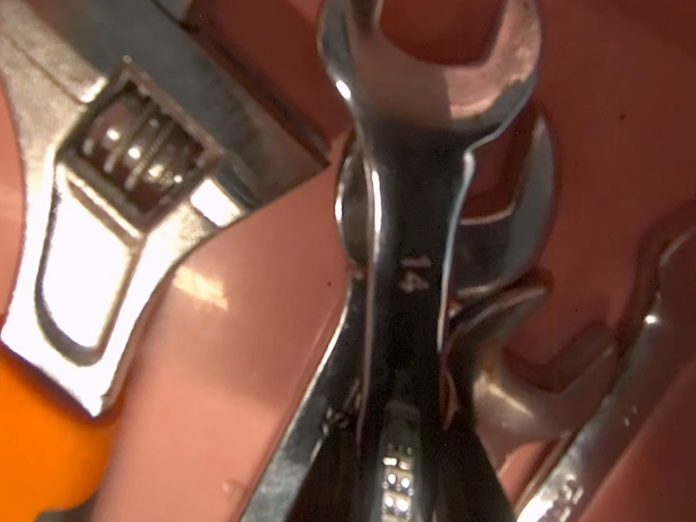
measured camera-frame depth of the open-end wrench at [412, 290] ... 76 mm
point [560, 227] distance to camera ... 88 mm
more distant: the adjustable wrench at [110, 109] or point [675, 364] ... point [675, 364]
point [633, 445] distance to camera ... 106 mm
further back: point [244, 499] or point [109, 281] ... point [244, 499]
